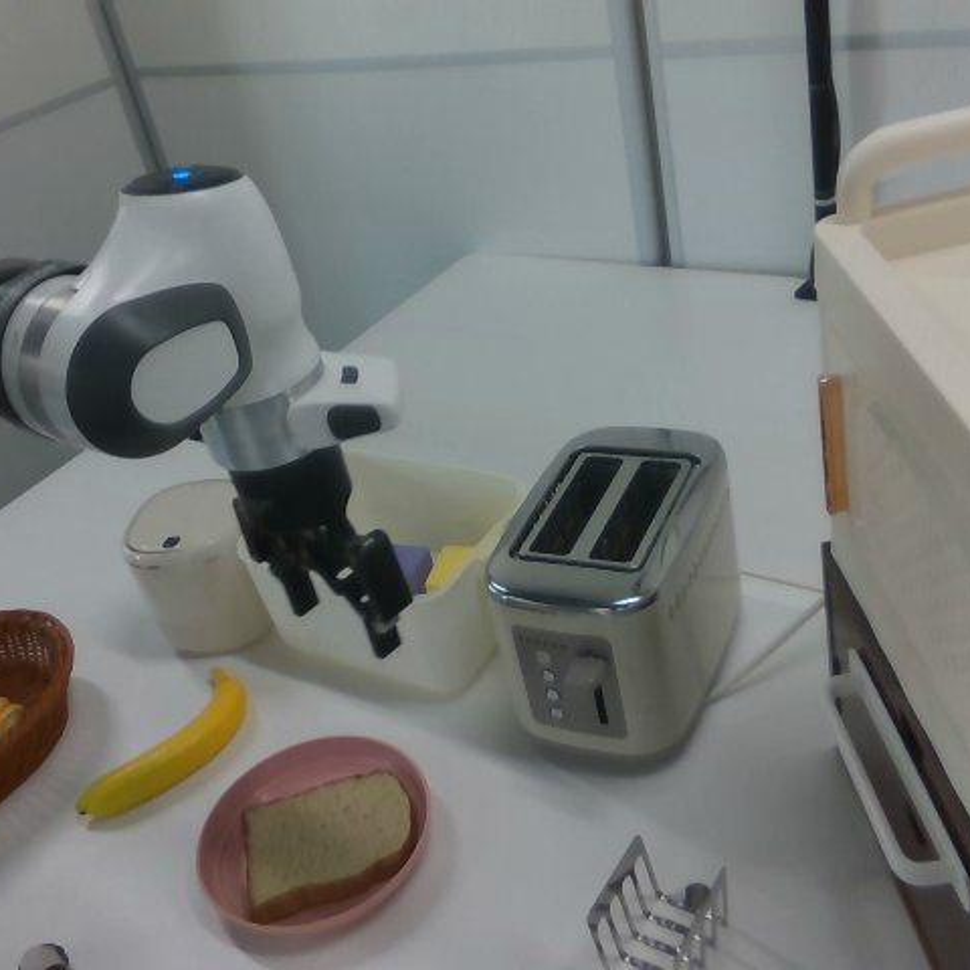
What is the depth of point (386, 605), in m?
0.806
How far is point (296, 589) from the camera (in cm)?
90.0
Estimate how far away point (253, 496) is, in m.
0.783
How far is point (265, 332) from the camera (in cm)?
71.6
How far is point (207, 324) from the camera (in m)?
0.665
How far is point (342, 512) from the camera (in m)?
0.802
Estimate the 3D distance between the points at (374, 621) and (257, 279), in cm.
25.2
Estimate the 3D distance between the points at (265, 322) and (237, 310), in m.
0.021
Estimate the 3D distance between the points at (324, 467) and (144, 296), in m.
0.177
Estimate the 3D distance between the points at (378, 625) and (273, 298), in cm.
24.0
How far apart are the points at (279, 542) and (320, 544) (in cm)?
3.8
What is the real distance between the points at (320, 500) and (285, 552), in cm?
7.4
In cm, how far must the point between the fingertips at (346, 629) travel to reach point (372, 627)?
5.8
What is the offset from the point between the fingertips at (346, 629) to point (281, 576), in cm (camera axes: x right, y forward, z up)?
-4.8, 1.0, 3.7
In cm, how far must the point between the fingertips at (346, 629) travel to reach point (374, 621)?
6.3
